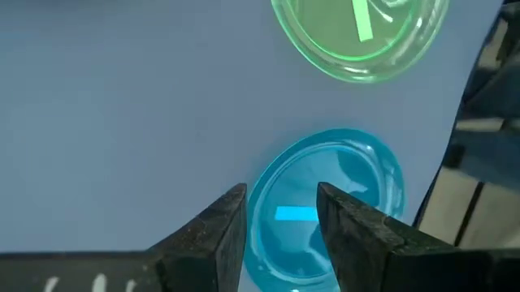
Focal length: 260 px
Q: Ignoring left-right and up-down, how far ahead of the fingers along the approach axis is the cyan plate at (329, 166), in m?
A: Around 0.103 metres to go.
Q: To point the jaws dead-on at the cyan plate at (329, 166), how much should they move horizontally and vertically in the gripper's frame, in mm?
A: You'd move 45 millimetres right and 33 millimetres down.
